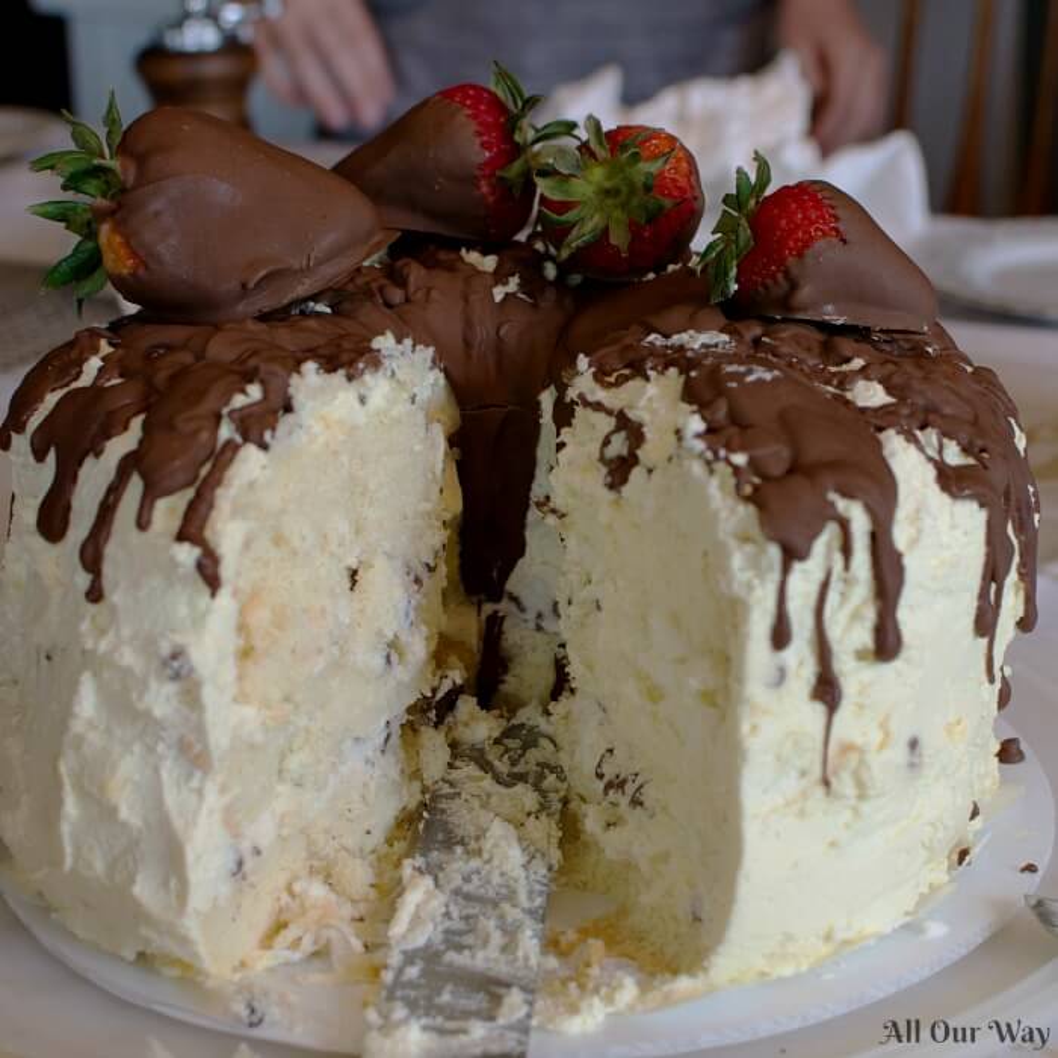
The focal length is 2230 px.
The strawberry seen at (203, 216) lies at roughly 47.0 cm from the camera.
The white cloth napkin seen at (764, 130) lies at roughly 85.7 cm from the camera.
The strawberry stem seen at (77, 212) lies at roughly 48.7 cm from the camera.
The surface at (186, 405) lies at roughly 44.4 cm from the camera.
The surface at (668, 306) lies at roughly 50.0 cm from the camera.
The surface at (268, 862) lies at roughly 46.8 cm from the camera.
